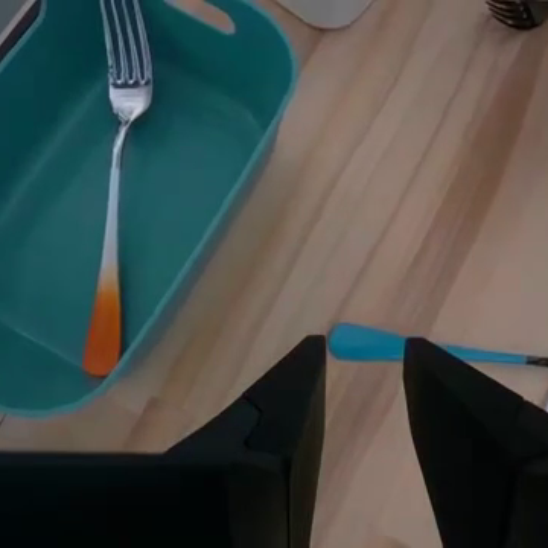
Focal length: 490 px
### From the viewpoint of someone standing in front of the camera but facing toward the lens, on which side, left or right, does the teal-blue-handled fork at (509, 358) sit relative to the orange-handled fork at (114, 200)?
left

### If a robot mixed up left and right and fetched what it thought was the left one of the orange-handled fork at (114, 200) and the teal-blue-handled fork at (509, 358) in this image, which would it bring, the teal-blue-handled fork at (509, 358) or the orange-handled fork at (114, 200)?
the teal-blue-handled fork

